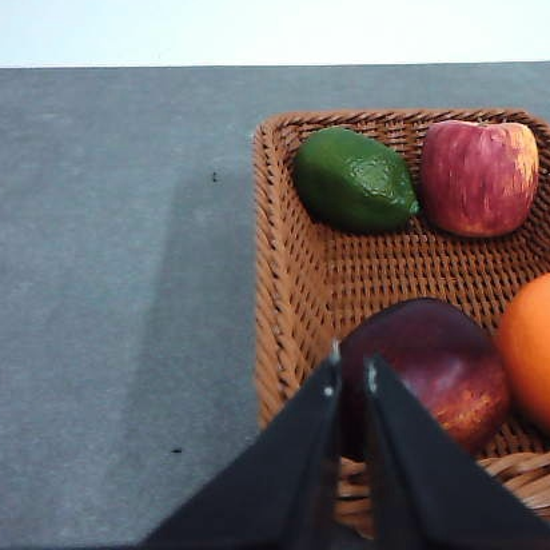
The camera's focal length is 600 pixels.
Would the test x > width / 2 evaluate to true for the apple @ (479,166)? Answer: Yes
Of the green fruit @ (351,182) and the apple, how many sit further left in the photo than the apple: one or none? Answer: One
